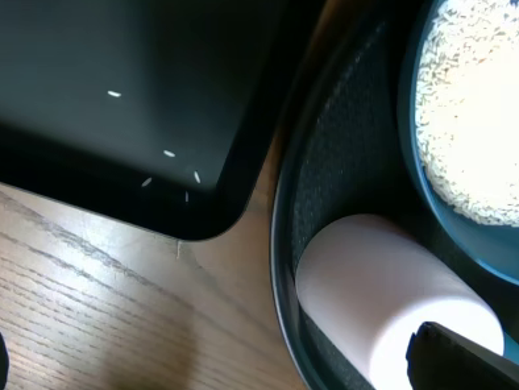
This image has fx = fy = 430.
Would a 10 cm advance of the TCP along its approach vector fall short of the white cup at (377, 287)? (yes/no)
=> No.
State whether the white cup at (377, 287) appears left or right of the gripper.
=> Right.
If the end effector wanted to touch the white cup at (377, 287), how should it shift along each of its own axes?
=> Right: 7.3 cm, down: 4.5 cm, forward: 7.7 cm.
